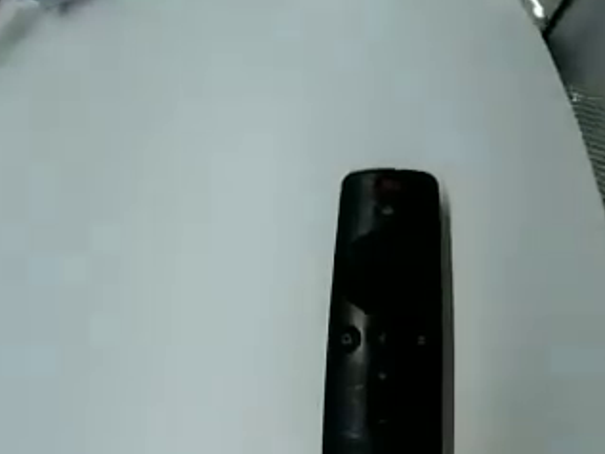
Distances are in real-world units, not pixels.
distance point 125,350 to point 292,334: 8 cm
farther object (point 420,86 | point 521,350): Point 420,86
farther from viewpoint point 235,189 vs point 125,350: Point 235,189
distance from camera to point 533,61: 20 cm
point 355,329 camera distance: 11 cm
